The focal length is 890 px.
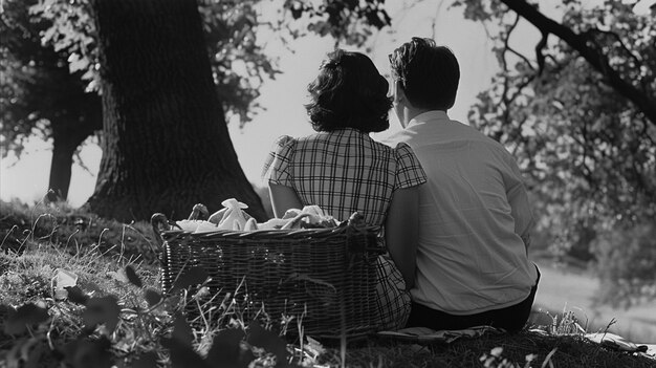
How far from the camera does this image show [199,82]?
303 inches

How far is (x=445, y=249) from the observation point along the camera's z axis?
4102 millimetres

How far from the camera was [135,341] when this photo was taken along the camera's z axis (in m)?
3.14

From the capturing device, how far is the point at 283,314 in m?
3.61

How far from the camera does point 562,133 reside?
14250mm

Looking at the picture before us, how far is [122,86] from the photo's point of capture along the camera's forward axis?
7699 mm

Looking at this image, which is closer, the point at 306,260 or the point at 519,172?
the point at 306,260

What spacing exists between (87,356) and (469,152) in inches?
85.0

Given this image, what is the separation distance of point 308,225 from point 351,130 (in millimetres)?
609

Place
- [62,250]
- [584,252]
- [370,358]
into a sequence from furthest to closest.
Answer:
[584,252] > [62,250] > [370,358]

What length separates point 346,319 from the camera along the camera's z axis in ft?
12.2

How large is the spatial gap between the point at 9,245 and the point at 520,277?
11.3ft

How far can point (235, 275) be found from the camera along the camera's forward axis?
3.61 metres

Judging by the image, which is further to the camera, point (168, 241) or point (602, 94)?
point (602, 94)

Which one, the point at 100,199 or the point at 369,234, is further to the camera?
the point at 100,199

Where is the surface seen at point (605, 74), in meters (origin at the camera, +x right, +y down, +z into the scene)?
(3.59, -1.41, 11.55)

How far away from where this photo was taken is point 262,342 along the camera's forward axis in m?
2.75

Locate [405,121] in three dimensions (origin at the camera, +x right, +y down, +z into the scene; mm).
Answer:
(378, -308, 4371)

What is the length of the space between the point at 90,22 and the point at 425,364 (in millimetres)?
8152

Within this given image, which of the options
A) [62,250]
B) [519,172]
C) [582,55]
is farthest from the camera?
[582,55]

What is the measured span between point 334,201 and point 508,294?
0.95 metres

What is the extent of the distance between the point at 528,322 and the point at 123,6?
178 inches

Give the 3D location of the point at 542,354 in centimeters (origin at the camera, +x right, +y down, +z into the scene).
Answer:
(101, 80, 418)
